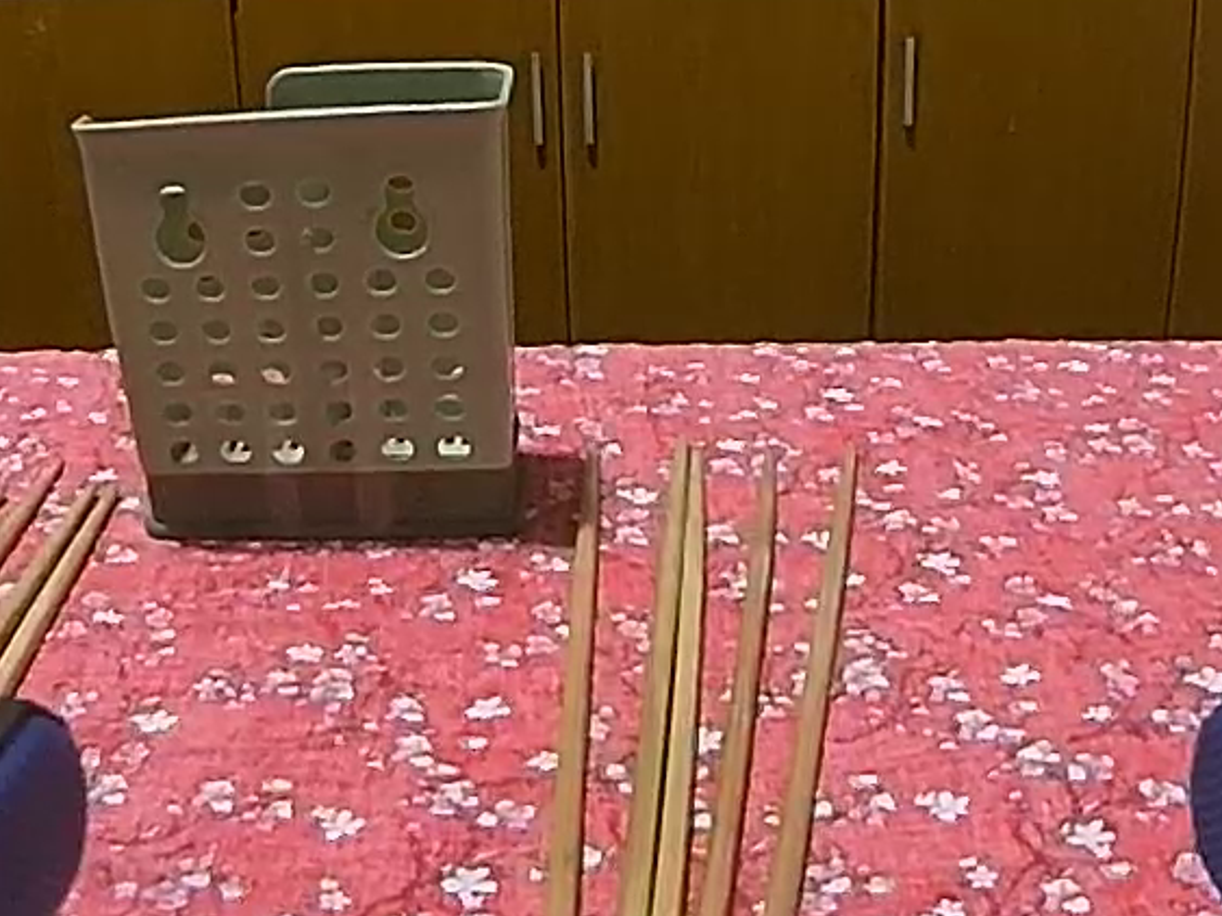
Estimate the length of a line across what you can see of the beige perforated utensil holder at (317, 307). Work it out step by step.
Real span ≈ 16.1 cm
Edge pixels: (288, 68), (372, 540)
Span in pixels = sqrt((372 - 288)^2 + (540 - 68)^2) = 479 px
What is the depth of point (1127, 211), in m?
1.644
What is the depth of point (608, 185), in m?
1.581
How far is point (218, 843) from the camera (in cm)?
29.2
